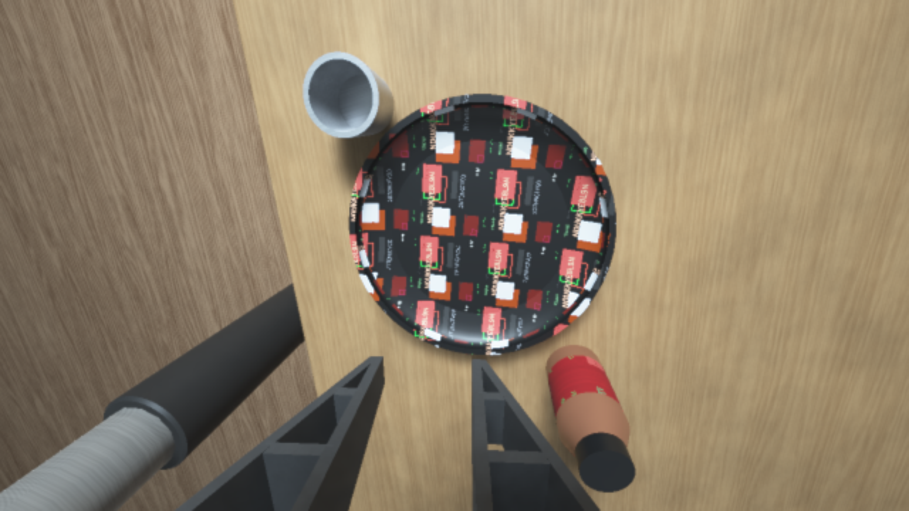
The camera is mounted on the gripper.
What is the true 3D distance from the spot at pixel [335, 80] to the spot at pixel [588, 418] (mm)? Roughly 266 mm
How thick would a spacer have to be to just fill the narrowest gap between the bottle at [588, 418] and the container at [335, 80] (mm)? Roughly 213 mm
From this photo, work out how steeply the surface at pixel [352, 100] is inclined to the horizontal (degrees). Roughly 0 degrees
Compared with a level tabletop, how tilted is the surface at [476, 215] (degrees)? Roughly 0 degrees
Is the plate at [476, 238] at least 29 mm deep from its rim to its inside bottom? No
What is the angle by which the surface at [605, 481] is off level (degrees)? Roughly 0 degrees
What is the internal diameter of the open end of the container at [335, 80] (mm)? Roughly 40 mm
